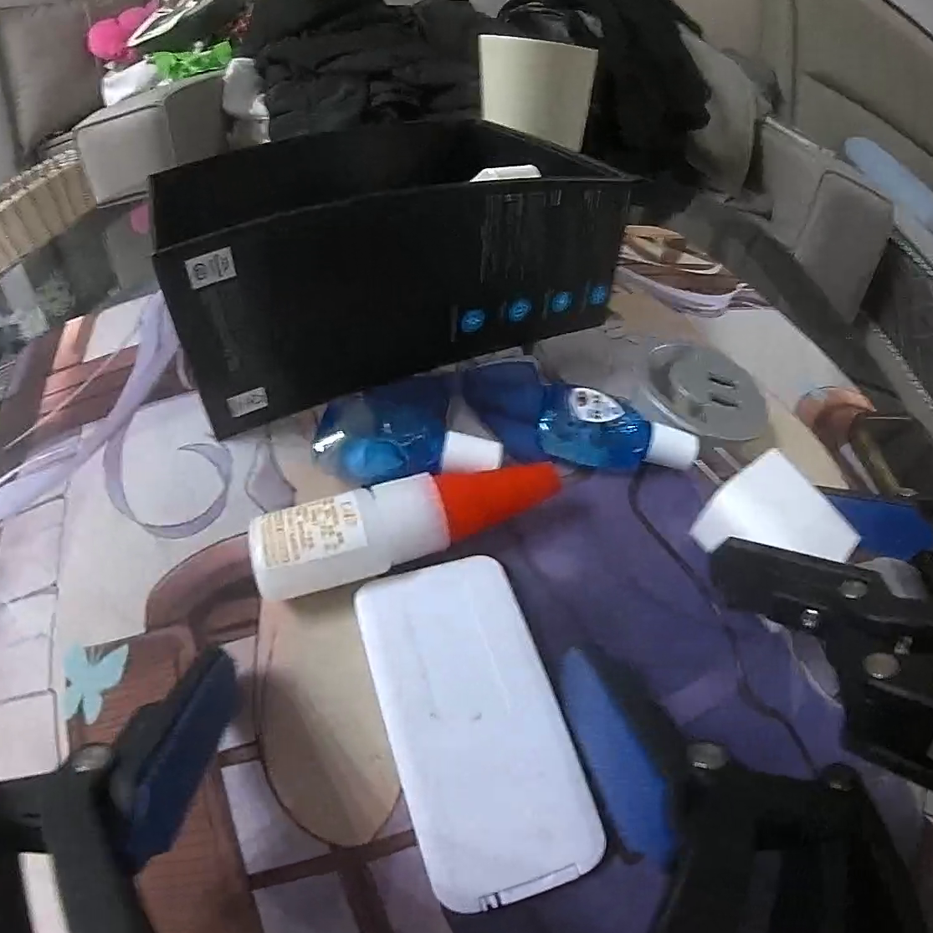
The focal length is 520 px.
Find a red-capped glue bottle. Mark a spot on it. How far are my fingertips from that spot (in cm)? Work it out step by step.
Where the fingertips would meet: at (399, 649), depth ≈ 13.1 cm
Red-capped glue bottle: at (318, 545), depth ≈ 12.5 cm
Forward = object depth - fingertip depth = 12.5 - 13.1 = -0.6 cm
Right of the fingertips ≈ -2.0 cm
Down from the fingertips ≈ -2.7 cm
Total distance = √(forward² + right² + down²) = √((-0.6)² + (-2.0)² + (-2.7)²) = 3.4 cm
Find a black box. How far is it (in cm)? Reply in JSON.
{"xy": [327, 265], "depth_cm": 13.9}
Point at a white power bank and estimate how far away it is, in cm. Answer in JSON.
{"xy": [499, 798], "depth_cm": 9.8}
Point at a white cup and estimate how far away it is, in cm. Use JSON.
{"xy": [536, 84], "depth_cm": 24.4}
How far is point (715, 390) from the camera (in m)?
0.161
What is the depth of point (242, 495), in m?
0.158
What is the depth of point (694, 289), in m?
0.241
